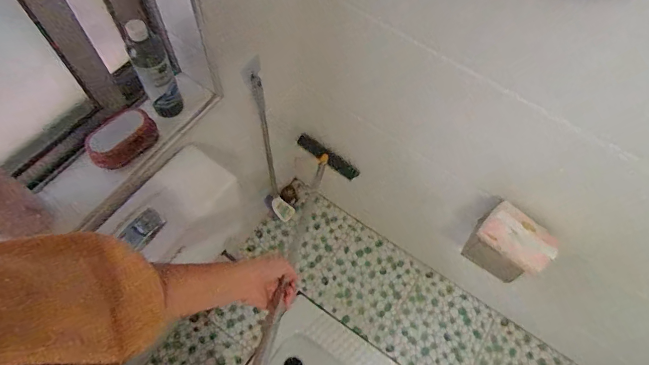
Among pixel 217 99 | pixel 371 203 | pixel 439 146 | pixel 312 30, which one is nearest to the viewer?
pixel 217 99

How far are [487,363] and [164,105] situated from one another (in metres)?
1.290

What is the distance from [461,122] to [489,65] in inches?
9.35

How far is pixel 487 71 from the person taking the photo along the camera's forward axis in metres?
1.082

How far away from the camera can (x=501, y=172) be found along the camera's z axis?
1325mm

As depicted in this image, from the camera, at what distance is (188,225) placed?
66.9 cm

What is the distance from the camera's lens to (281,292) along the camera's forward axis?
0.568m

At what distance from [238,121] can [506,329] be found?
1163 mm

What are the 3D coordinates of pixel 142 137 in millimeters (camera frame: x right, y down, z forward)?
(-319, -78, 678)

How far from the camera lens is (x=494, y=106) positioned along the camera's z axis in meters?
1.199

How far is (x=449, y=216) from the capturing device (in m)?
1.412

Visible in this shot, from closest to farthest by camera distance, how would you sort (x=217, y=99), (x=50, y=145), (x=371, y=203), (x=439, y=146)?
1. (x=50, y=145)
2. (x=217, y=99)
3. (x=439, y=146)
4. (x=371, y=203)

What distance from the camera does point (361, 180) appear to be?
4.836 ft

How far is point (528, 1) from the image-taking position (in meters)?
0.812

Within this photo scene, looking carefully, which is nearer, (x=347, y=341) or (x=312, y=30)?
(x=312, y=30)

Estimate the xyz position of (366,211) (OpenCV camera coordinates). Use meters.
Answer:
(0.164, 0.112, 1.493)

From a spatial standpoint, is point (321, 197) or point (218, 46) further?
point (321, 197)

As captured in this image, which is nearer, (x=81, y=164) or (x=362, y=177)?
(x=81, y=164)

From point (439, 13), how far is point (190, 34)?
0.557 m

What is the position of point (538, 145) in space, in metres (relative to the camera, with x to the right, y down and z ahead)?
(0.686, -0.119, 1.239)

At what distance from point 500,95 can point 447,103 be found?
0.496ft

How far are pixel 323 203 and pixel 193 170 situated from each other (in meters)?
0.833

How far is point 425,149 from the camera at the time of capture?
135.6cm
